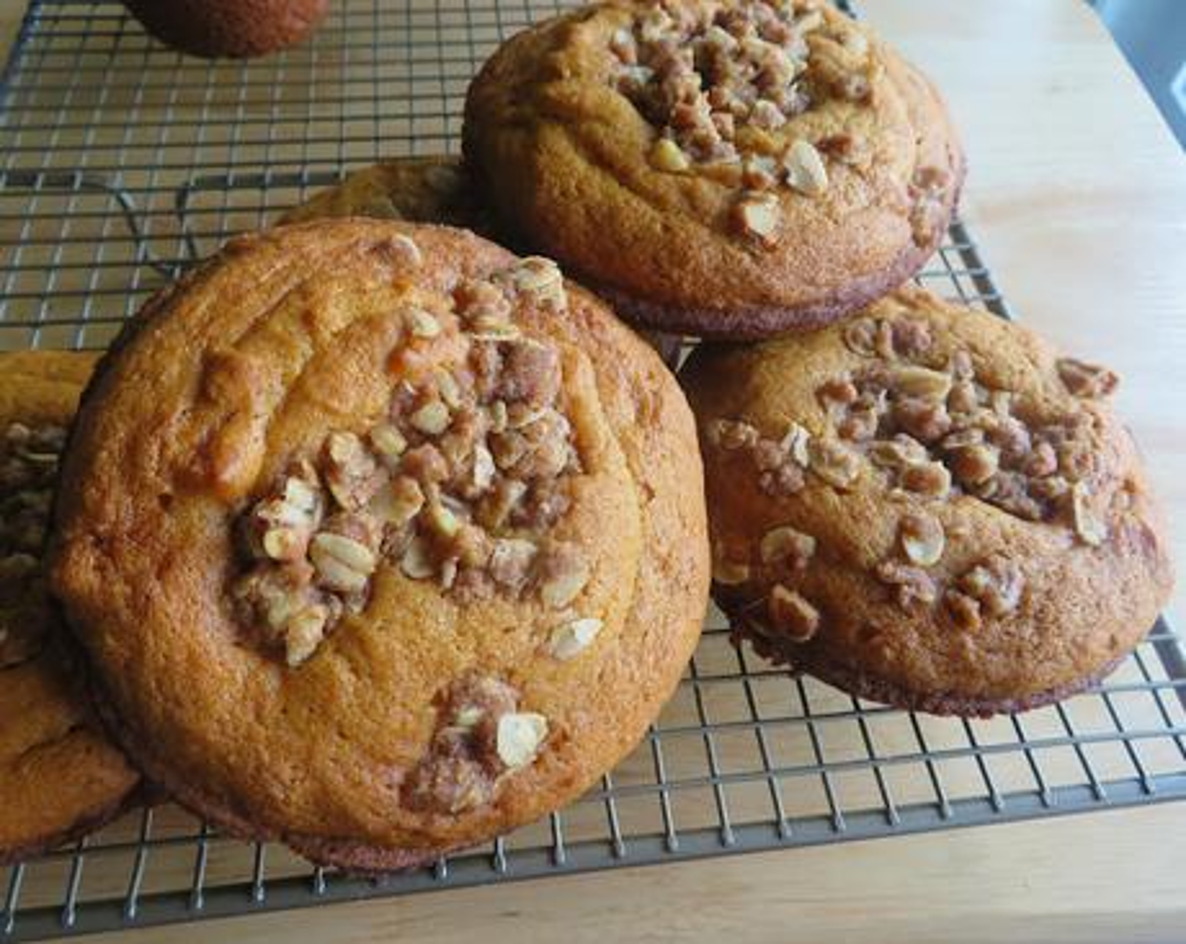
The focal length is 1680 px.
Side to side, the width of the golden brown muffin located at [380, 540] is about 0.10 m.
